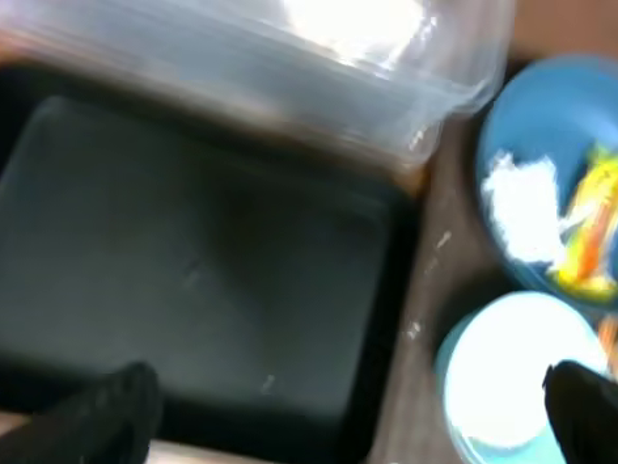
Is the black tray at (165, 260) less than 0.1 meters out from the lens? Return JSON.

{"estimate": false}

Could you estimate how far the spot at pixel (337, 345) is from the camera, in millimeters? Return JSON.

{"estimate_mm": 292}

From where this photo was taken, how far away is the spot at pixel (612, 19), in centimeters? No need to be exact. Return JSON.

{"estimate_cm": 39}

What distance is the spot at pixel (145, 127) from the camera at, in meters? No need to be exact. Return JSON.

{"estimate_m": 0.29}

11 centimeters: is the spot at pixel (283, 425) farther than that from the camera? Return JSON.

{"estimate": true}

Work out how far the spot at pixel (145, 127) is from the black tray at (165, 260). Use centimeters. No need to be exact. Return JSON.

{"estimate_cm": 9}

